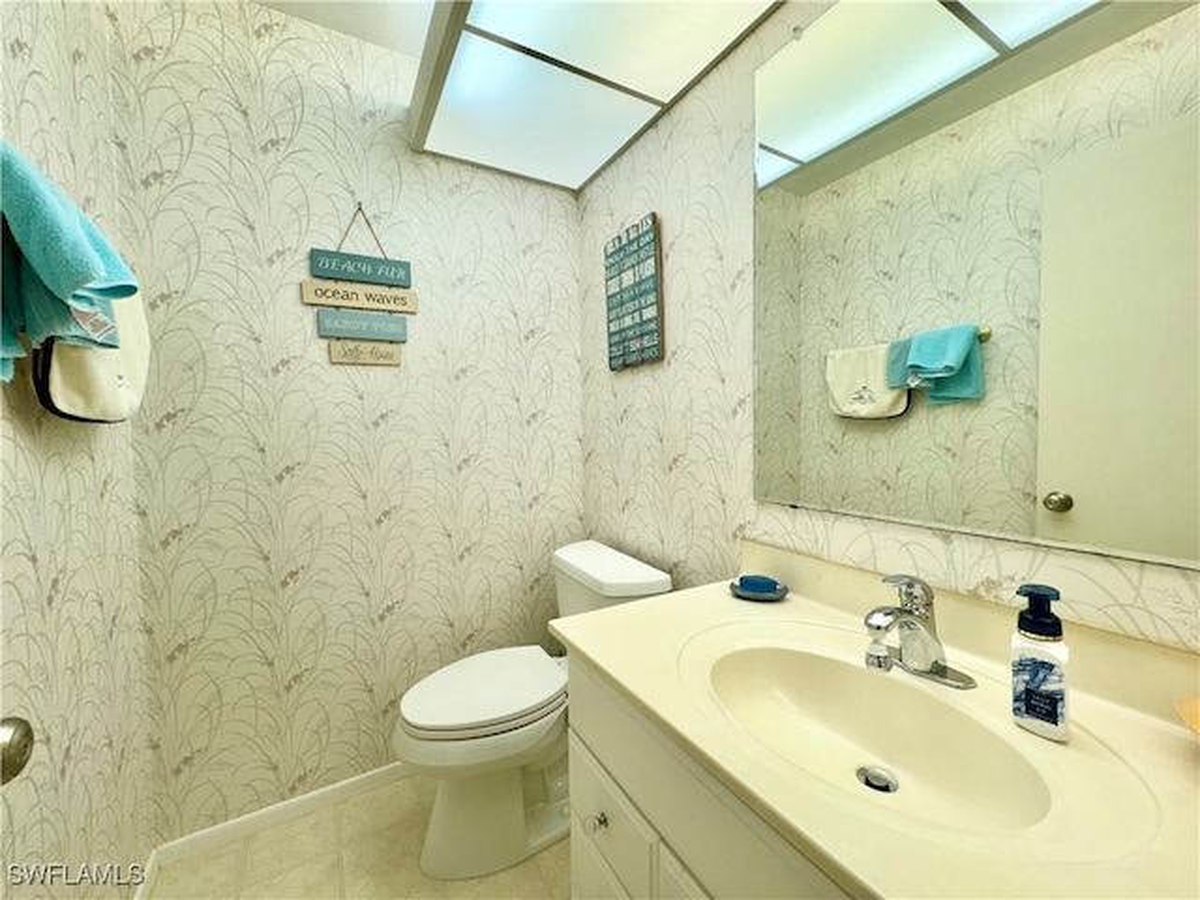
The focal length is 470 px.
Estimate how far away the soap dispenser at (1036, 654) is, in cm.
55.3
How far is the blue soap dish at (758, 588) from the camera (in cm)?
99.3
